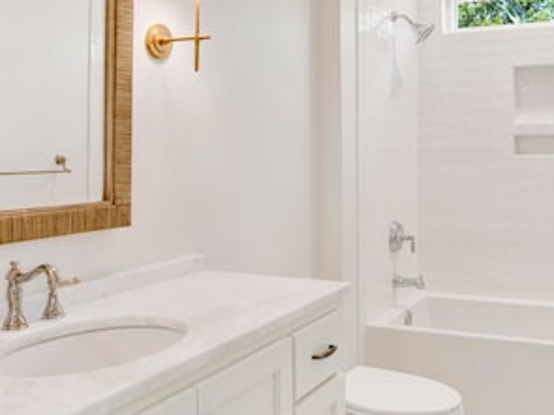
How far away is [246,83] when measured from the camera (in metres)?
2.34

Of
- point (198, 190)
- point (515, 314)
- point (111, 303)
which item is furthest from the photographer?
point (515, 314)

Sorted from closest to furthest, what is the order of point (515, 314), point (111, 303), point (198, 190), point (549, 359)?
point (111, 303)
point (198, 190)
point (549, 359)
point (515, 314)

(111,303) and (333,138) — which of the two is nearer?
(111,303)

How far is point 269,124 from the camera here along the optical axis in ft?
8.14

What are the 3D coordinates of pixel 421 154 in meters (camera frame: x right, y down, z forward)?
(0.86, -0.31, 3.76)

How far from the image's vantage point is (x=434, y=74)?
3.69 metres

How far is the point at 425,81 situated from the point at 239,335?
106 inches

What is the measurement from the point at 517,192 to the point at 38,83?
2666 mm

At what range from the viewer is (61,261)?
1.71 m

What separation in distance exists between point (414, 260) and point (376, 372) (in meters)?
1.20

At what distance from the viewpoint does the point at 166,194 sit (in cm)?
201

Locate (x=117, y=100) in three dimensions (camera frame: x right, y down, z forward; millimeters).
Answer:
(-419, -291, 1794)

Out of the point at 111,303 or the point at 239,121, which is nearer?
the point at 111,303

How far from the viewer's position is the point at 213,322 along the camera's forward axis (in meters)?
1.51

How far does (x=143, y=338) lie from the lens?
1.60 meters

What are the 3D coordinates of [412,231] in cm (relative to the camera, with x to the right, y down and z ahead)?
(78, 14, 370)

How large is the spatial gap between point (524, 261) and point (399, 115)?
1.07 meters

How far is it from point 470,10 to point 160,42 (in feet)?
7.75

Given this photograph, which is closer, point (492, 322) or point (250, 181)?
point (250, 181)

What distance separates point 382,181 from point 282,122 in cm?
89

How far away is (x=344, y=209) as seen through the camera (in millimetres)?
2806

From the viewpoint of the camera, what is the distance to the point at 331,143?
278 cm
